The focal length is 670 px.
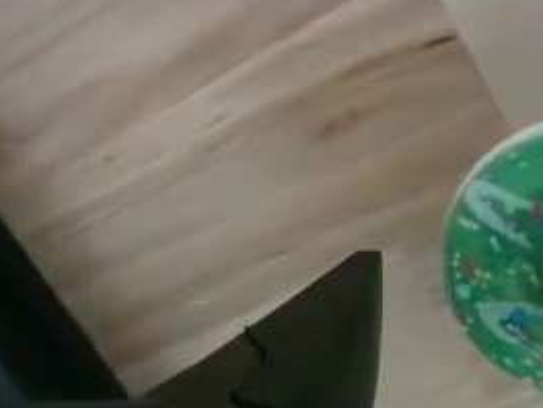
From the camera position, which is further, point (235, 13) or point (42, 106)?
point (42, 106)

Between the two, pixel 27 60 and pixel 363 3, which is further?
pixel 27 60

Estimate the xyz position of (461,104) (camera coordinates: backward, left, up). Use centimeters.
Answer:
(-11.6, -3.4, 1.8)

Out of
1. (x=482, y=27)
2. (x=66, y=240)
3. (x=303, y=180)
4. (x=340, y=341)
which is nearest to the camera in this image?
(x=340, y=341)

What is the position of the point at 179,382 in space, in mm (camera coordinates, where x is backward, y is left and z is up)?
(-68, 8, -17)

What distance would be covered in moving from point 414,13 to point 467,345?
66 millimetres

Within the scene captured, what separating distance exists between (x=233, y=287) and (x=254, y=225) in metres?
0.015

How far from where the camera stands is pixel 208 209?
0.141 meters

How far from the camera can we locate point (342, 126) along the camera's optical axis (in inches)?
4.94

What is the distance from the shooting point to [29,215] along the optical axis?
6.20 inches

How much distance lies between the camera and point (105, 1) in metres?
0.134

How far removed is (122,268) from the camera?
154 mm

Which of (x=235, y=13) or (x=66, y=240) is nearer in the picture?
(x=235, y=13)

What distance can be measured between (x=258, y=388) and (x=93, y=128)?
0.303ft

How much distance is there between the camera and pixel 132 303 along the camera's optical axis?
0.511 feet

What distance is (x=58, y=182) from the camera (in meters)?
0.152

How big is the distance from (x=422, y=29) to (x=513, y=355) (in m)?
0.060

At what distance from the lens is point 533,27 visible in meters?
0.107

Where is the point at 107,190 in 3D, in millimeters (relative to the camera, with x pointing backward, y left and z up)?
(-148, 32, 3)

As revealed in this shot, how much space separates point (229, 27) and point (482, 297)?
67mm

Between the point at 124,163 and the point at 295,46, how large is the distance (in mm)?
44

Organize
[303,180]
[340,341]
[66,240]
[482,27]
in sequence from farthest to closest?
[66,240] → [303,180] → [482,27] → [340,341]

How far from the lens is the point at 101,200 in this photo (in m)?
0.150
